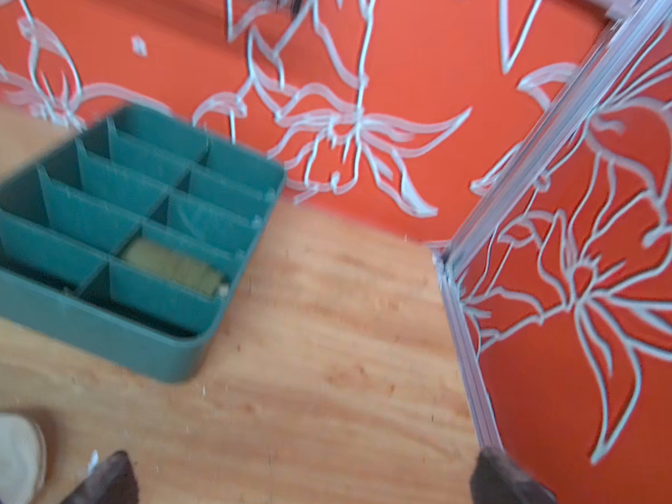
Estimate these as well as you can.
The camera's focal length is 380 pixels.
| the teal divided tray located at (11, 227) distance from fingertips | 37.6 cm |
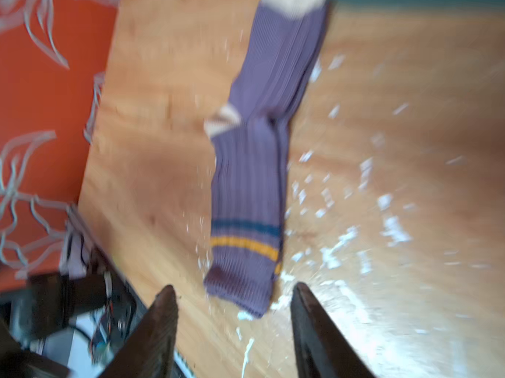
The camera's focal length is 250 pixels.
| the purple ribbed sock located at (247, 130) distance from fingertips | 19.4 cm |
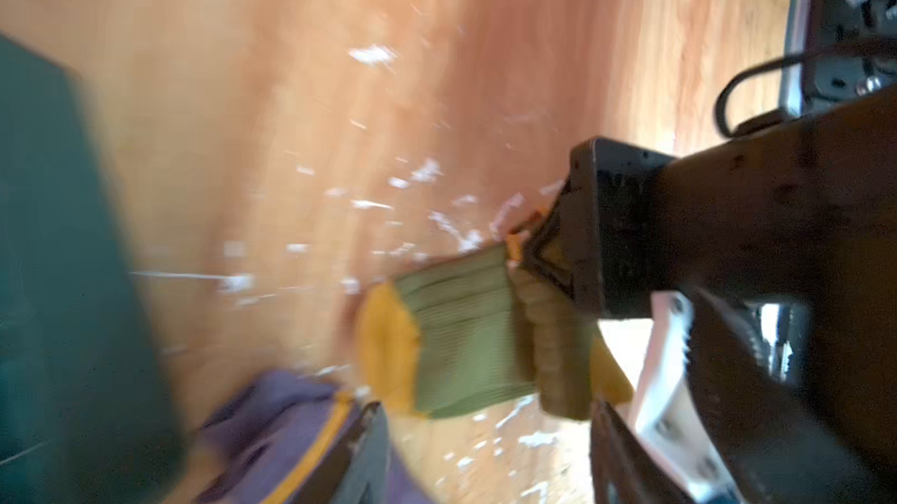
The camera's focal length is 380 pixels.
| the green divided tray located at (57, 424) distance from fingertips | 21.3 cm |
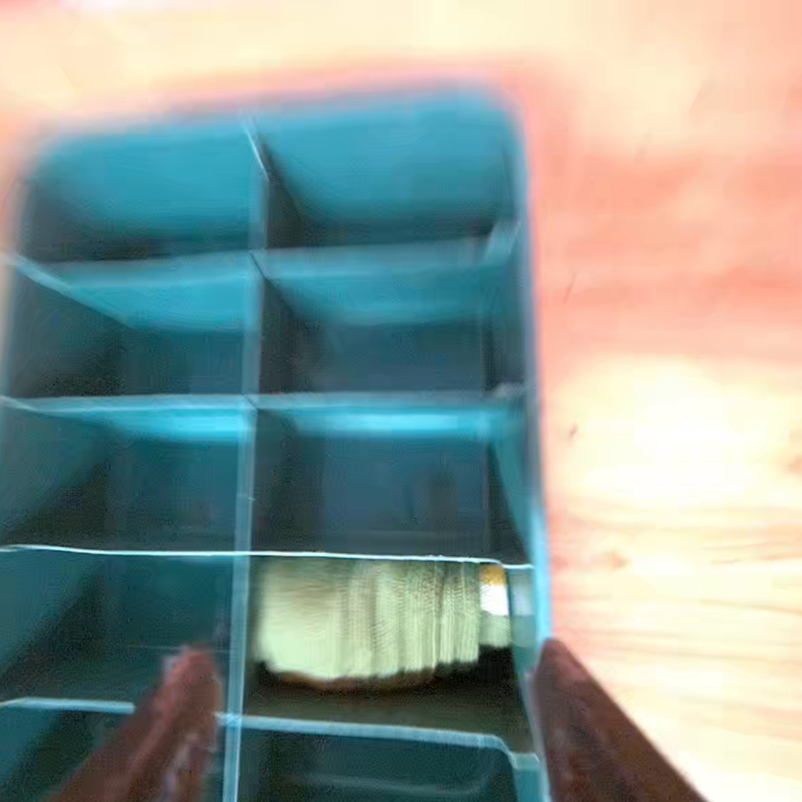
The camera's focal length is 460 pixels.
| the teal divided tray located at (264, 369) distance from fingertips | 14.7 cm |
